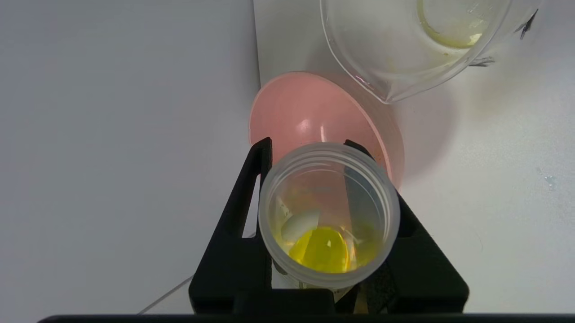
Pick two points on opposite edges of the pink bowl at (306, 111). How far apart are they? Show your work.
Physical size ≈ 12.9 cm
Opposite edges: (252, 107), (401, 137)
Size in pixels = √((401 − 252)² + (137 − 107)²) = 152 px
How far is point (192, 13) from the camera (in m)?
0.271
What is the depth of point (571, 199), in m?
0.189
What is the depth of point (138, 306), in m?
0.327
